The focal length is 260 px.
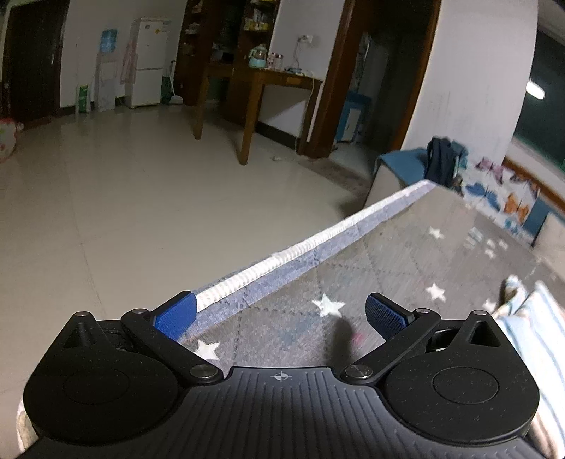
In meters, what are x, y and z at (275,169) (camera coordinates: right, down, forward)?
(-0.042, -0.501, 2.075)

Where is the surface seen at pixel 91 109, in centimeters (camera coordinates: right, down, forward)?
(-291.0, -189.3, 294.8)

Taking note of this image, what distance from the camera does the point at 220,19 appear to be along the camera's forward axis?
3.04 meters

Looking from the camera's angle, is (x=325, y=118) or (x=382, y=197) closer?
(x=382, y=197)

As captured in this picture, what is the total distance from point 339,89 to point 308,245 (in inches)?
95.66

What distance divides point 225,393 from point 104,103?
4418 mm

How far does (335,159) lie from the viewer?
2.62 metres

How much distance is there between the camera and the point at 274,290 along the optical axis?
180mm

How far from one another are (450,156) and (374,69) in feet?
9.77

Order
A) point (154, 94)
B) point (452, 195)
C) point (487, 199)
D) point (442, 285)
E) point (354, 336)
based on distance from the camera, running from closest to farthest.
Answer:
1. point (354, 336)
2. point (442, 285)
3. point (452, 195)
4. point (487, 199)
5. point (154, 94)

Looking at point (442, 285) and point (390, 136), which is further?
point (390, 136)

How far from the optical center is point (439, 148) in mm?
1050

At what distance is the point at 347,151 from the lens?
294.9cm

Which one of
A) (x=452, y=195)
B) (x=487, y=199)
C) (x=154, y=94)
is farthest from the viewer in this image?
(x=154, y=94)

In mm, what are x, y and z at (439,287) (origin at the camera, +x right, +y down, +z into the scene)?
(151, 53, 216)

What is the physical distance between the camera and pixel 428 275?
0.23 metres

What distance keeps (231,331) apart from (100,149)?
2.45 meters

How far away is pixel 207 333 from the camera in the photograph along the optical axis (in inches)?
5.56

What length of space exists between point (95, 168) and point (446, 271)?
211.1cm

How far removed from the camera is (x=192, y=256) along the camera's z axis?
1119 millimetres

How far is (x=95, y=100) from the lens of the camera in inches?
113.01

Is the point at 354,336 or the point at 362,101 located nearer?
the point at 354,336

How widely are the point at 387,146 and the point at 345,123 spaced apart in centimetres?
70.5
